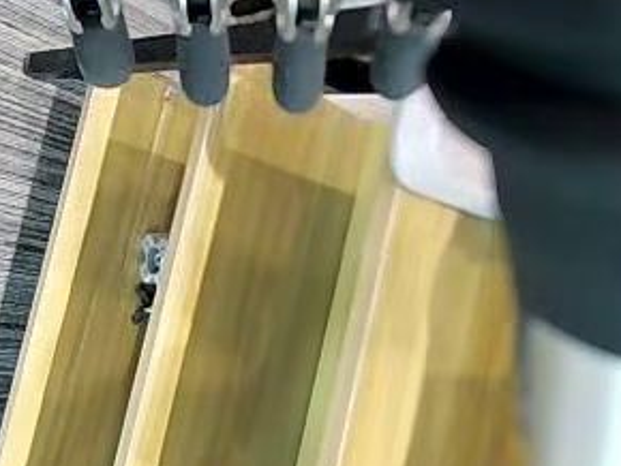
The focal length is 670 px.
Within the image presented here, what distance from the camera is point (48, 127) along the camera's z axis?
73.7 cm

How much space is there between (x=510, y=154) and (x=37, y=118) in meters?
0.746

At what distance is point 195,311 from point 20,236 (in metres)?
0.289

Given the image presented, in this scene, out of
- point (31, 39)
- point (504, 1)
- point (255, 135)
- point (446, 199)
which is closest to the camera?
point (504, 1)

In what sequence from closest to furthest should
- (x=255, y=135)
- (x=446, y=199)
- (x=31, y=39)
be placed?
(x=446, y=199), (x=255, y=135), (x=31, y=39)

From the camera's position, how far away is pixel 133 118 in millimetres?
695

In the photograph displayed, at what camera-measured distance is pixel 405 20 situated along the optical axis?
0.432 ft

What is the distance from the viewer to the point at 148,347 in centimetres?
54.7

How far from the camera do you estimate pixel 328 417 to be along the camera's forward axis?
0.441m

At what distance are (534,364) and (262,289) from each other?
21.26 inches

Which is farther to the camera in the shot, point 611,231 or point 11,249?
point 11,249

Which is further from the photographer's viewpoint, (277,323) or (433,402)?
(277,323)

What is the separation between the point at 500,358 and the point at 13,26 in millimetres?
587

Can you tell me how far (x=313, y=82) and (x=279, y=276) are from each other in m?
0.450

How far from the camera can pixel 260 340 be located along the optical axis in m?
0.620

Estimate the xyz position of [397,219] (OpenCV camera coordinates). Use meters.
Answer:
(0.057, -0.009, 0.444)

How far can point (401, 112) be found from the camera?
397mm

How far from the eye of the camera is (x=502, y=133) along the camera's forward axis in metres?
0.063

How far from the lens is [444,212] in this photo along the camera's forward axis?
48.9 centimetres

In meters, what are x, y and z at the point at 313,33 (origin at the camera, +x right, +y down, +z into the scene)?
(0.001, -0.050, 0.163)

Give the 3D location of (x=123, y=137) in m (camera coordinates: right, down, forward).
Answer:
(-0.196, -0.099, 0.690)

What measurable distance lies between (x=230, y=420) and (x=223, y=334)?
80 mm

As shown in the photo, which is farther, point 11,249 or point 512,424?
point 11,249
